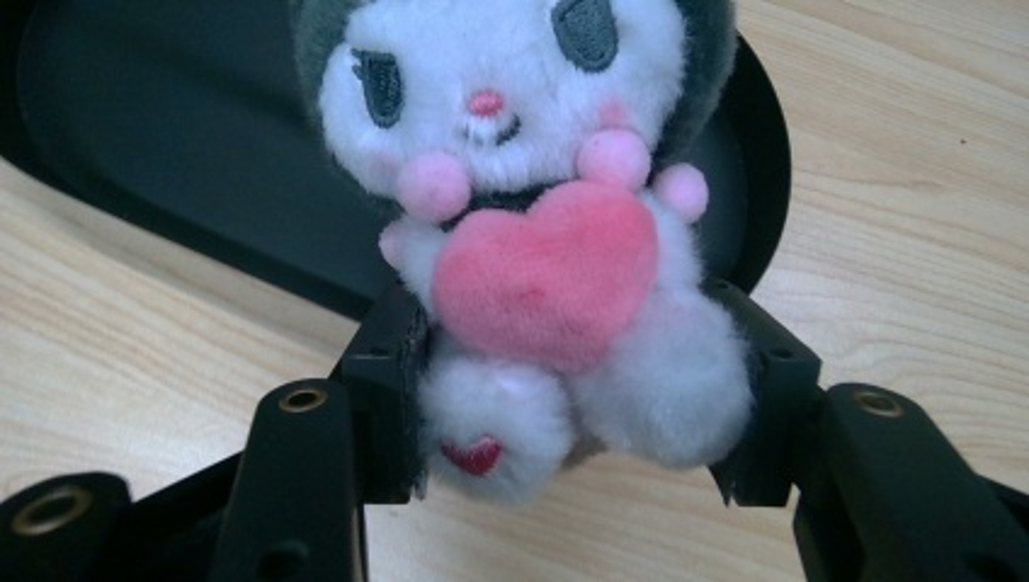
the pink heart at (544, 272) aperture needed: 28 millimeters
